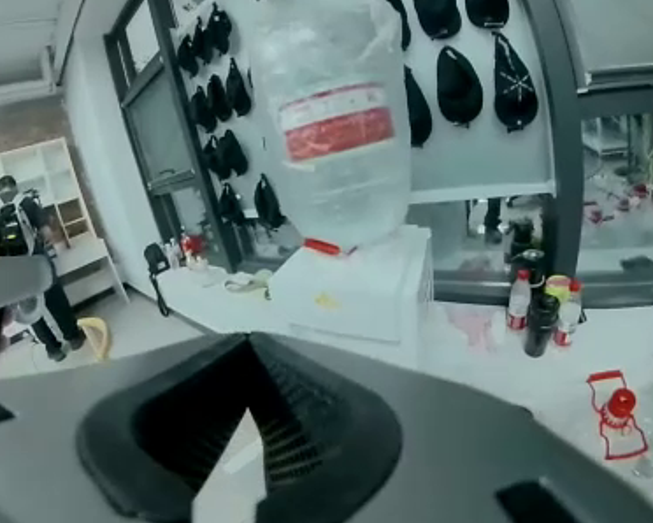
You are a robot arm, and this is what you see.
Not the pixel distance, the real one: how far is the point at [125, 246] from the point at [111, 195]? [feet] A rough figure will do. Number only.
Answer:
2
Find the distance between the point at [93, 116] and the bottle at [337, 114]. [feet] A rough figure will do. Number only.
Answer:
8
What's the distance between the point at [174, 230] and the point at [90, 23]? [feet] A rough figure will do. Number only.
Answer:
7
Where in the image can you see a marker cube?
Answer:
no marker cube in view
